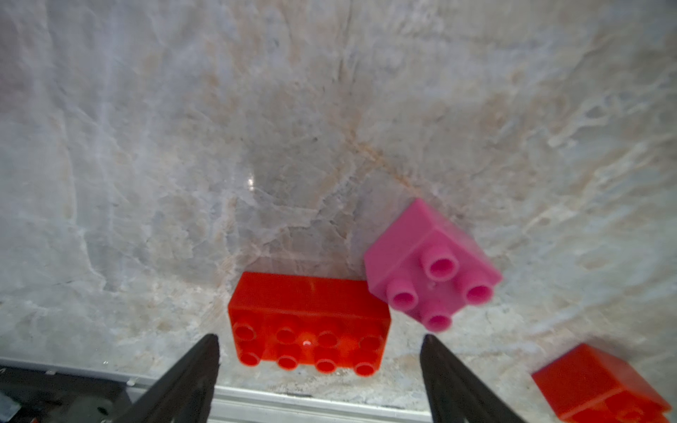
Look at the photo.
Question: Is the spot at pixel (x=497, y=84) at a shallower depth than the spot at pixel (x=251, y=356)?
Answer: yes

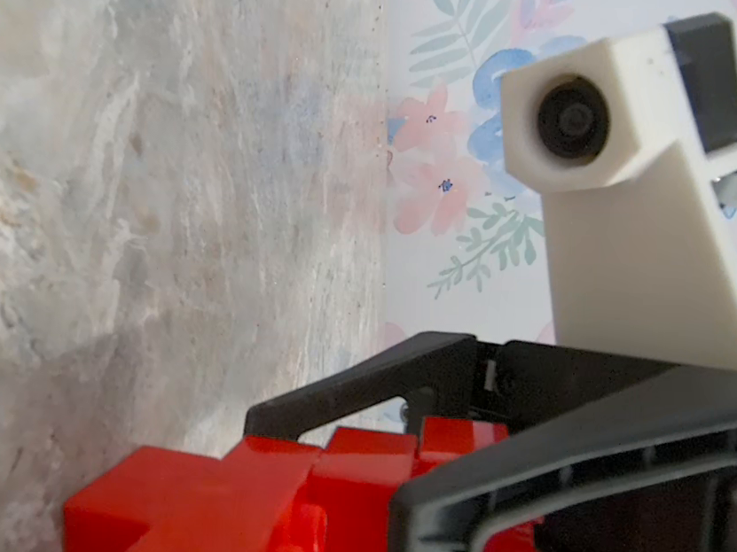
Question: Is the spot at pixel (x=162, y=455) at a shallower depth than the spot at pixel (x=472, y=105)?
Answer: yes

